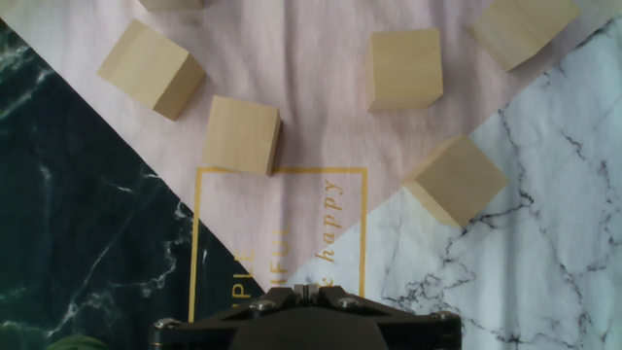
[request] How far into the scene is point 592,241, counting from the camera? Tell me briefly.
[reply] Looks like 43.8 cm.
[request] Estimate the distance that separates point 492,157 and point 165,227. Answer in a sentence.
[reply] I'd say 33.3 cm.
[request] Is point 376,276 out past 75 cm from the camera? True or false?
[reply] false
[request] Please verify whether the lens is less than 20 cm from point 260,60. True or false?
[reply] false
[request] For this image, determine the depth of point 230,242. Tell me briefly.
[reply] Estimated at 43.5 cm.
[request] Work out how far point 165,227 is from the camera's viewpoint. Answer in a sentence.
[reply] Point 165,227 sits about 43.5 cm away.
